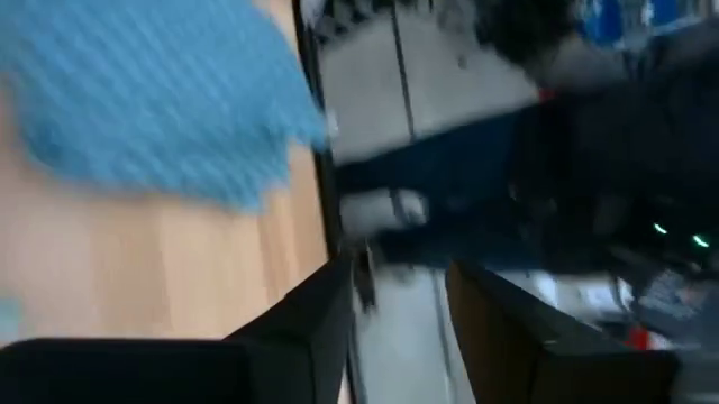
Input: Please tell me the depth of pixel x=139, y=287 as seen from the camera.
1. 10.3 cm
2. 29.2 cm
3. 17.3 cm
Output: 2.
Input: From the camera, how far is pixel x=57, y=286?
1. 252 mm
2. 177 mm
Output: 1.
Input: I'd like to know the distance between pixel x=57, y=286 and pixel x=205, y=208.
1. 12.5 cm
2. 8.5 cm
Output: 1.
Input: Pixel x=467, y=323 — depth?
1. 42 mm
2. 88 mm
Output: 2.
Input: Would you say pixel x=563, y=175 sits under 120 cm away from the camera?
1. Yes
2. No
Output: 1.
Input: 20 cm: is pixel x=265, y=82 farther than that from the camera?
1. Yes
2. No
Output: 1.
